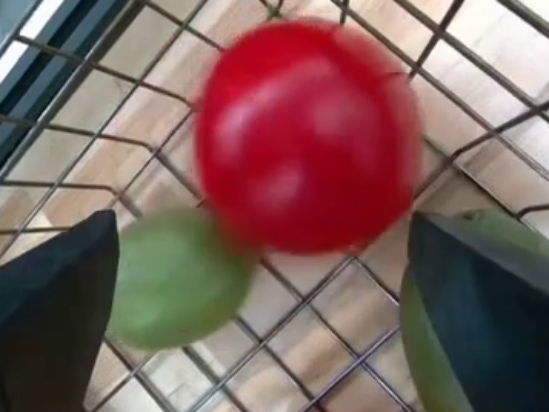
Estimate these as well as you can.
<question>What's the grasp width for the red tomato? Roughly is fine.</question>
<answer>About 2 inches.</answer>
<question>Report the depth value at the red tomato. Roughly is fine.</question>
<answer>About 5 inches.</answer>
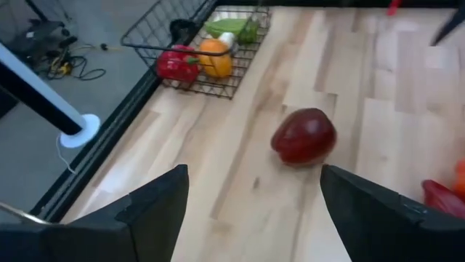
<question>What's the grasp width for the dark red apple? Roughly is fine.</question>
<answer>About 3 inches.</answer>
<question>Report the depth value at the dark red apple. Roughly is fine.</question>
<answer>About 12 inches.</answer>
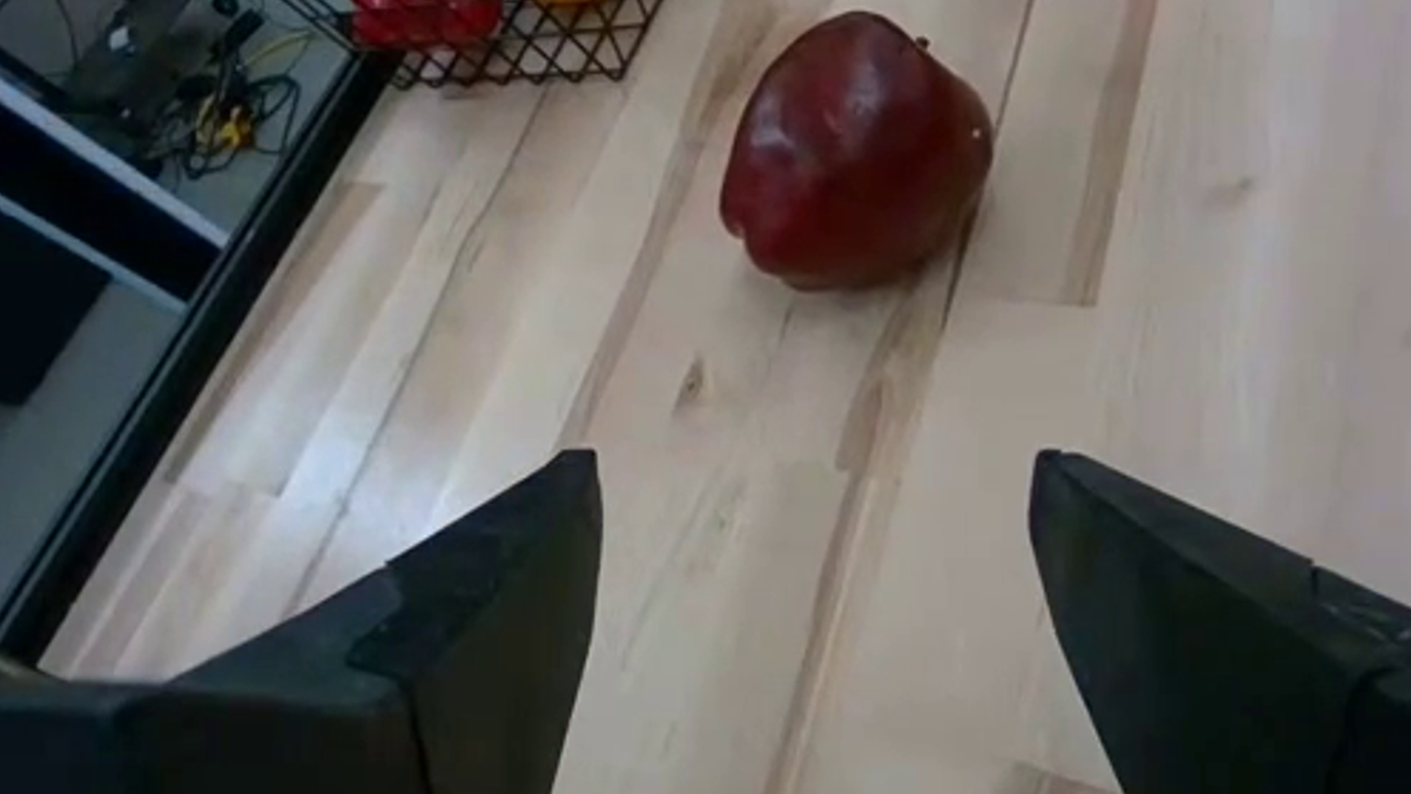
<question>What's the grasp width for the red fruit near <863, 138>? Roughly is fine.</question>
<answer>About 3 inches.</answer>
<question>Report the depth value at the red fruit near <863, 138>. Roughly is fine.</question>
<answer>About 10 inches.</answer>
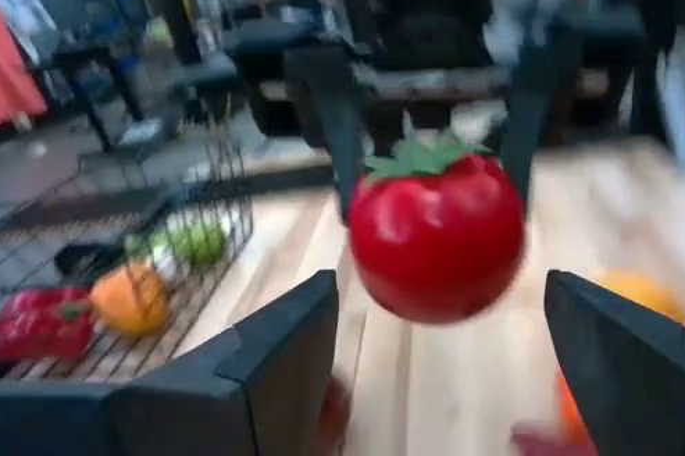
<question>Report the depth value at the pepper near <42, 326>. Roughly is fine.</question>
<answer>About 16 inches.</answer>
